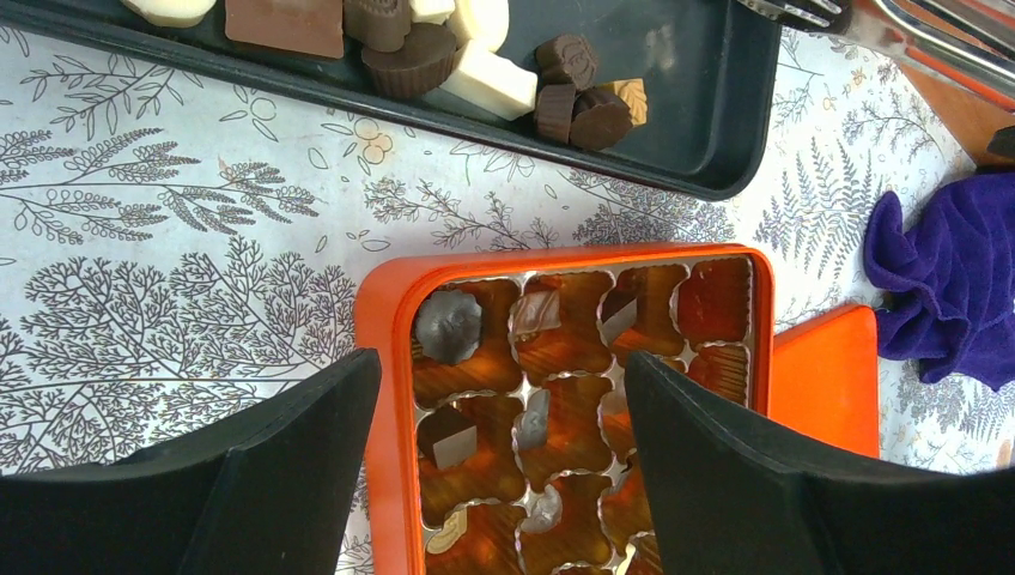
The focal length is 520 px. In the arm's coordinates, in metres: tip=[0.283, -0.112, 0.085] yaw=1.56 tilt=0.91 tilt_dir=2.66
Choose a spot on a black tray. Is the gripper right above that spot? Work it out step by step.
Black tray: pixel (692, 44)
Where the gripper would land: (430, 330)
Gap right in the picture: about 0.158 m
Gap up in the picture: about 0.142 m
Picture right, in the arm's axes = (cos(yaw), sin(yaw)) = (cos(1.56), sin(1.56)) = (0.011, 1.000)
Picture up, in the arm's axes = (-sin(yaw), cos(yaw)) = (-1.000, 0.011)
Move = gap right * picture right + gap up * picture up = 0.158 * (0.011, 1.000) + 0.142 * (-1.000, 0.011) = (-0.140, 0.160) m
New position = tip + move = (0.283, -0.112) + (-0.140, 0.160) = (0.143, 0.048) m
Length of the move = sqrt((-0.140)^2 + 0.160^2) = 0.213 m
Lined up (within 0.02 m)? 0.213 >= 0.02, so no
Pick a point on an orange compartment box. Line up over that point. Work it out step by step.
Orange compartment box: pixel (713, 278)
Where the gripper would land: (430, 330)
Gap right in the picture: about 0.139 m
Gap up in the picture: about 0.017 m
Picture right, in the arm's axes = (cos(yaw), sin(yaw)) = (cos(1.56), sin(1.56)) = (0.011, 1.000)
Picture up, in the arm's axes = (-sin(yaw), cos(yaw)) = (-1.000, 0.011)
Move = gap right * picture right + gap up * picture up = 0.139 * (0.011, 1.000) + 0.017 * (-1.000, 0.011) = (-0.015, 0.139) m
New position = tip + move = (0.283, -0.112) + (-0.015, 0.139) = (0.268, 0.027) m
Length of the move = sqrt((-0.015)^2 + 0.139^2) = 0.140 m
Lined up before the move (within 0.02 m)? 0.140 >= 0.02, so no
